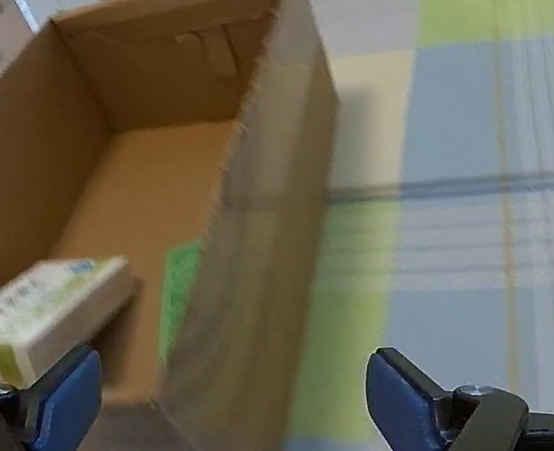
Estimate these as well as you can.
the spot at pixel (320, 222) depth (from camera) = 40.3 centimeters
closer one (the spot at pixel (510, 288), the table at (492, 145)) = the spot at pixel (510, 288)
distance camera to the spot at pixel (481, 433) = 8.2 centimeters
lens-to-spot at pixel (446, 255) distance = 36.6 centimeters
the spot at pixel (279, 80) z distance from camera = 33.6 centimeters
